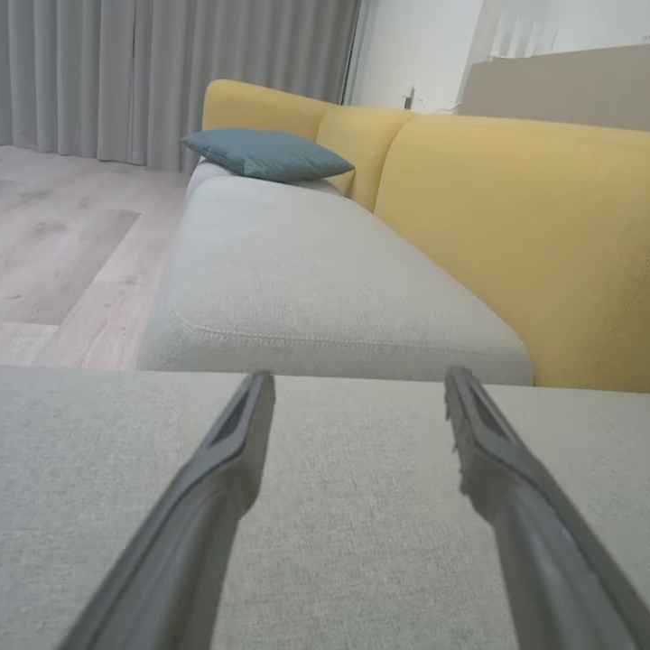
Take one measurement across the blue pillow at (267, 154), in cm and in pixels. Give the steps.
Actual size ~ 65.3 cm
Endpoints: (181, 140), (352, 168)
Size in the image = sqrt((352 - 181)**2 + (168 - 140)**2) = 173 px
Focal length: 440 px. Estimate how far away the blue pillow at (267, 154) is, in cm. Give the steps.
Distance = focal length * actual size / size in the image = 440 * 65.3 / 173 = 166.1 cm
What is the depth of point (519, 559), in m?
0.07
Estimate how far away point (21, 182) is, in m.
2.15
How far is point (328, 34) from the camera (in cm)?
315.0
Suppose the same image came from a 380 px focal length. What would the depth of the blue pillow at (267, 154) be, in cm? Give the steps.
Distance = focal length * actual size / size in the image = 380 * 65.3 / 173 = 143.4 cm
